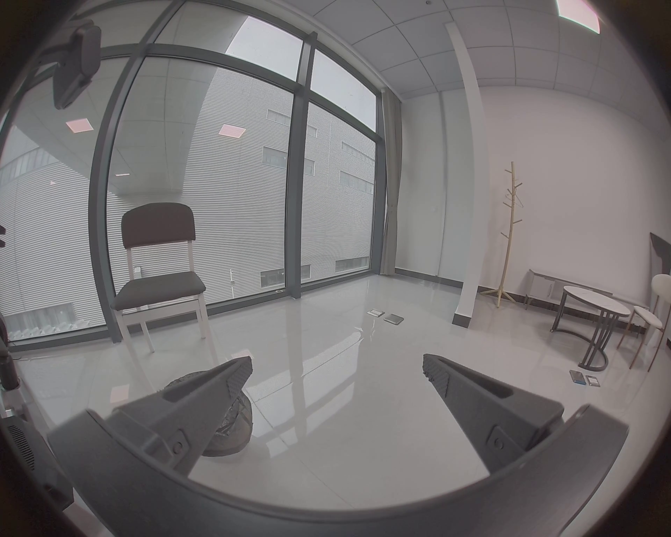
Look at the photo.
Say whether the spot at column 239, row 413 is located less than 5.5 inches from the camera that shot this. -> No.
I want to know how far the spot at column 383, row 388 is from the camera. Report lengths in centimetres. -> Looks like 71.0 centimetres.
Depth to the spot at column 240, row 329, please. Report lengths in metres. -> Its depth is about 1.095 metres.
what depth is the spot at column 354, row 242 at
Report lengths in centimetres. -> Somewhere near 241.9 centimetres.
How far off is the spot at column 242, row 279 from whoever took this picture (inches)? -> It's 56.2 inches away.
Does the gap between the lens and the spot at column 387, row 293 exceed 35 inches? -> Yes.
